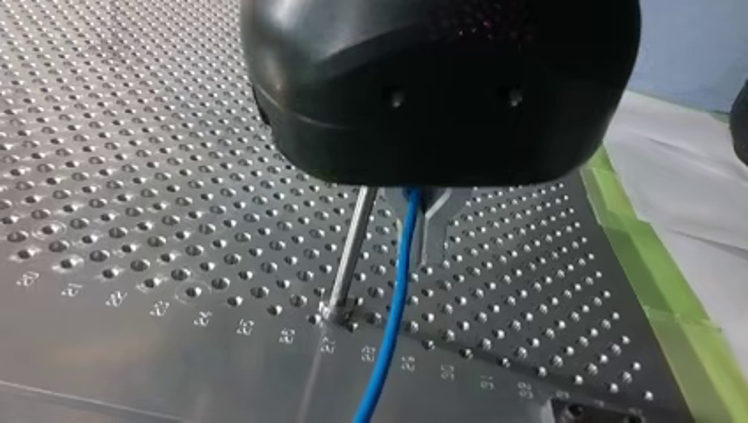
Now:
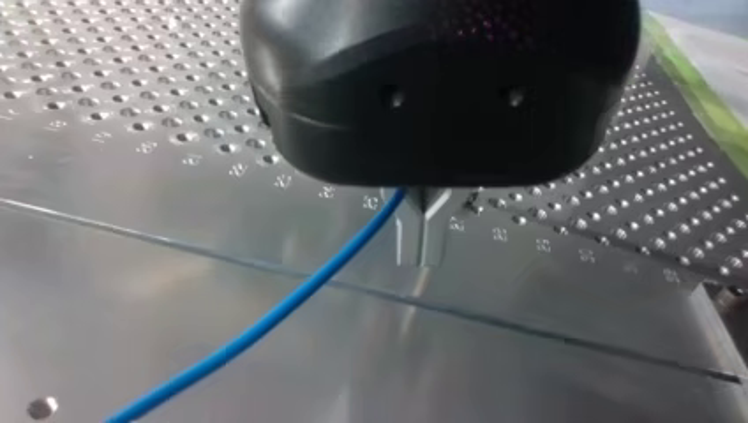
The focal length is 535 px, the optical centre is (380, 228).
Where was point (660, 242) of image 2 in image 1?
[523, 351]
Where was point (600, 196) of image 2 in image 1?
[475, 302]
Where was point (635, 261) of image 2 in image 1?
[493, 376]
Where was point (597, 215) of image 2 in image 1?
[467, 325]
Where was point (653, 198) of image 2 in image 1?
[526, 300]
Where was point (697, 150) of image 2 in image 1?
[582, 240]
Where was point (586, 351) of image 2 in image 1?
out of view
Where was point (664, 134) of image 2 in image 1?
[552, 224]
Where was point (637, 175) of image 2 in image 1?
[516, 274]
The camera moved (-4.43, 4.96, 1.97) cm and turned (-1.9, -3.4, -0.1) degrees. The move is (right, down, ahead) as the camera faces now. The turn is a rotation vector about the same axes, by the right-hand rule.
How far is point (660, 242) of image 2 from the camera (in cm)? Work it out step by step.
In image 1: (523, 351)
Lens distortion: small
With the camera's turn undone = (523, 351) rotated by (1.9, 3.4, 0.1) degrees = (556, 335)
Parallax in x = 556 - 660 = -104 px
Pixels from centre = 556 - 380 = 176 px
Depth = (focal length · move right - pixels from centre · move ahead) / parallax = (535 · (-4.43) - 176 · 1.97) / (-104) = (-2370.05 - 346.72) / (-104) = -2716.77 / (-104) = 26.1 cm
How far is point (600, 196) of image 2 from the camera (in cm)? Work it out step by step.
In image 1: (475, 302)
Lens distortion: small
With the camera's turn undone = (475, 302) rotated by (1.9, 3.4, 0.1) degrees = (508, 285)
Parallax in x = 508 - 600 = -92 px
Pixels from centre = 508 - 380 = 128 px
Depth = (focal length · move right - pixels from centre · move ahead) / parallax = (535 · (-4.43) - 128 · 1.97) / (-92) = (-2370.05 - 252.16) / (-92) = -2622.21 / (-92) = 28.5 cm
